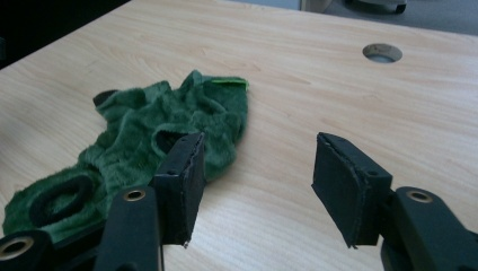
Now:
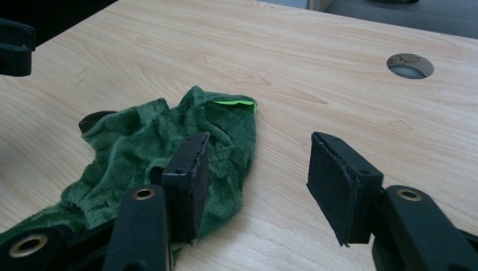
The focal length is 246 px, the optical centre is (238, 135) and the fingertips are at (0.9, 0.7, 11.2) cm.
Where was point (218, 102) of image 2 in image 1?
[214, 81]
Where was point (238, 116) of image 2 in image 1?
[232, 92]
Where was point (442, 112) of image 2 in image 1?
[407, 88]
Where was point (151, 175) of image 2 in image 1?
[157, 138]
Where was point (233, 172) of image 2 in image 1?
[228, 130]
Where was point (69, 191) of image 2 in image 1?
[85, 152]
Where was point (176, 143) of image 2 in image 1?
[178, 116]
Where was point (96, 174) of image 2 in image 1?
[108, 139]
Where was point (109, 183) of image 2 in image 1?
[121, 145]
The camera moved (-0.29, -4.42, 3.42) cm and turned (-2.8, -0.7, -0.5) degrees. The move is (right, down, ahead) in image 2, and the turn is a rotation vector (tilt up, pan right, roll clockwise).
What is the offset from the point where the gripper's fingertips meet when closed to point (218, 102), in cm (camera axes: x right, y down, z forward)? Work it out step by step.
Match in image 1: (214, 81)
Lens distortion: small
Corrected for the turn = (214, 81) rotated by (2.8, 0.7, 0.5) degrees = (217, 68)
Shift in y = 68 - 102 = -34 px
Pixels from centre = 68 - 135 = -67 px
Depth = (focal length * move down - pixels from centre * move ahead) / shift = (246 * (-4.42) - (-67) * 3.42) / (-34) = (-1087.32 - (-229.14)) / (-34) = -858.18 / (-34) = 25.2 cm
Right of the camera = (x - centre x) * depth / focal length = (218 - 238) * 25.2 / 246 = -2.0 cm
Down from the camera = (y - centre y) * depth / focal length = (102 - 135) * 25.2 / 246 = -3.4 cm
Offset = (right, down, depth) - fingertips = (-2.0, -3.4, 25.2) - (0.9, 0.7, 11.2) = (-2.9, -4.1, 14.0) cm
Between the fingers? no
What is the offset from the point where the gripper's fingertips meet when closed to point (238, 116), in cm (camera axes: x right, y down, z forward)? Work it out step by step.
Match in image 1: (232, 92)
Lens distortion: small
Corrected for the turn = (232, 92) rotated by (2.8, 0.7, 0.5) degrees = (235, 79)
Shift in y = 79 - 116 = -37 px
Pixels from centre = 79 - 135 = -56 px
Depth = (focal length * move down - pixels from centre * move ahead) / shift = (246 * (-4.42) - (-56) * 3.42) / (-37) = (-1087.32 - (-191.52)) / (-37) = -895.8 / (-37) = 24.2 cm
Right of the camera = (x - centre x) * depth / focal length = (238 - 238) * 24.2 / 246 = 0.0 cm
Down from the camera = (y - centre y) * depth / focal length = (116 - 135) * 24.2 / 246 = -1.9 cm
Offset = (right, down, depth) - fingertips = (0.0, -1.9, 24.2) - (0.9, 0.7, 11.2) = (-0.9, -2.6, 13.0) cm
Between the fingers? no
